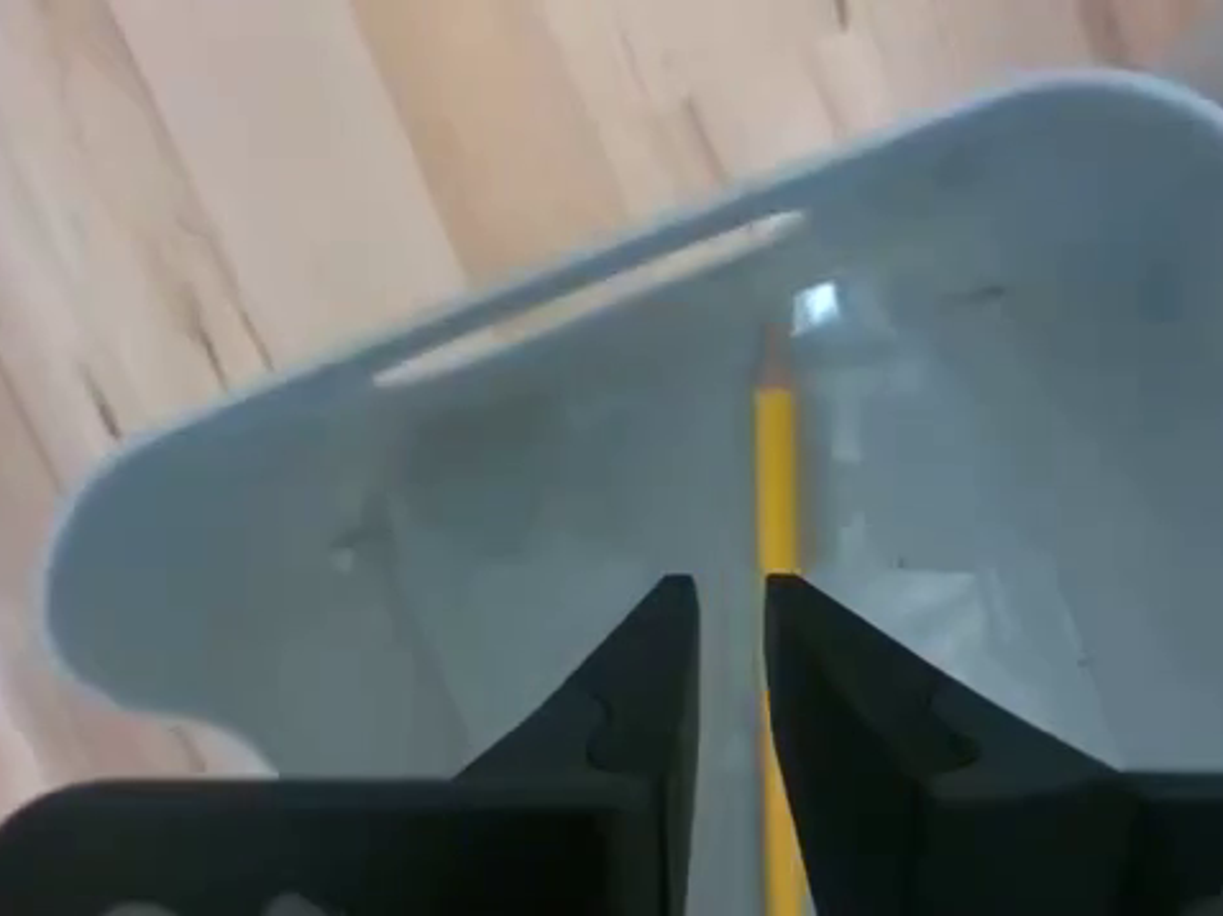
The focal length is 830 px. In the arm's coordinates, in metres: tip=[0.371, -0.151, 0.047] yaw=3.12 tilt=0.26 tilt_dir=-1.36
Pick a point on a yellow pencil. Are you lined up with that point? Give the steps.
Yellow pencil: pixel (776, 510)
Spot straight below the gripper: (720, 519)
Error right in the picture: about 0.011 m
Error up in the picture: about 0.003 m
Picture right, in the arm's axes = (cos(yaw), sin(yaw)) = (cos(3.12), sin(3.12)) = (-1.000, 0.022)
Picture up, in the arm's axes = (-sin(yaw), cos(yaw)) = (-0.022, -1.000)
Move = error right * picture right + error up * picture up = 0.011 * (-1.000, 0.022) + 0.003 * (-0.022, -1.000) = (-0.011, -0.003) m
Goal = tip + move = (0.371, -0.151) + (-0.011, -0.003) = (0.360, -0.154) m
Distance to move = sqrt((-0.011)^2 + (-0.003)^2) = 0.011 m
Lined up (within 0.02 m)? 0.011 < 0.02, so yes
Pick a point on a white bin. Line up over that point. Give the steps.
White bin: pixel (241, 482)
Spot straight below the gripper: (720, 519)
Error right in the picture: about -0.068 m
Error up in the picture: about 0.015 m
Picture right, in the arm's axes = (cos(yaw), sin(yaw)) = (cos(3.12), sin(3.12)) = (-1.000, 0.022)
Picture up, in the arm's axes = (-sin(yaw), cos(yaw)) = (-0.022, -1.000)
Move = error right * picture right + error up * picture up = -0.068 * (-1.000, 0.022) + 0.015 * (-0.022, -1.000) = (0.068, -0.016) m
Goal = tip + move = (0.371, -0.151) + (0.068, -0.016) = (0.439, -0.167) m
Distance to move = sqrt(0.068^2 + (-0.016)^2) = 0.070 m
Lined up already (within 0.02 m)? 0.070 >= 0.02, so no
